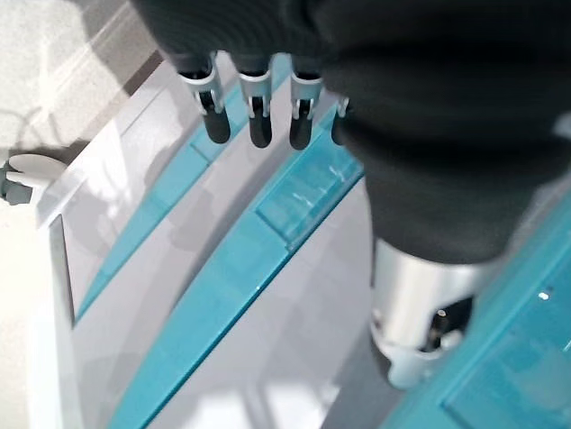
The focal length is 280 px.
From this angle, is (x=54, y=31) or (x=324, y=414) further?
(x=54, y=31)

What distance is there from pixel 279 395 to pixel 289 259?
0.07 metres

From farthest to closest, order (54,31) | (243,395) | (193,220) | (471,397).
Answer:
(54,31) → (193,220) → (243,395) → (471,397)

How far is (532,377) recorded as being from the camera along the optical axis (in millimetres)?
92

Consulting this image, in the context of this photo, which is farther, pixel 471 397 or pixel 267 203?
pixel 267 203

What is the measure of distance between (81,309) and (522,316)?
1.033ft

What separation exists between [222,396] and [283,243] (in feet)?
0.30

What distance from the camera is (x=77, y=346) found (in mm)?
228

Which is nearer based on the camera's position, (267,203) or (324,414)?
(324,414)

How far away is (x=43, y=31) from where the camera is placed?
38.1cm

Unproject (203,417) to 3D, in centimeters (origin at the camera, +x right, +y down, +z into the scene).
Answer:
(-4.5, 11.1, 14.4)

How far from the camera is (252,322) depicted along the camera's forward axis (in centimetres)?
15.5

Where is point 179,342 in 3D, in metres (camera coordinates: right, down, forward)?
(-0.067, 0.081, 0.168)

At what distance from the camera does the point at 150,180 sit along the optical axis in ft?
0.98

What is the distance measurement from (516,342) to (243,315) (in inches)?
4.89

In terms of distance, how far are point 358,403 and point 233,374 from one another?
0.07 meters

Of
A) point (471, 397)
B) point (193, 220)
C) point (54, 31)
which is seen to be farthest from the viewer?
point (54, 31)

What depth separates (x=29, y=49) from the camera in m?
0.38

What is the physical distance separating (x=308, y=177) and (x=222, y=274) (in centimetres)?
8.4

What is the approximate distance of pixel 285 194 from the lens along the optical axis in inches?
7.15

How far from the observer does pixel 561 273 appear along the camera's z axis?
0.331ft

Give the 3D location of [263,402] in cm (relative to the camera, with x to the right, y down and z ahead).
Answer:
(-1.1, 9.6, 13.4)

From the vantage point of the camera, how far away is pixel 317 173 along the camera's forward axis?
0.590 feet
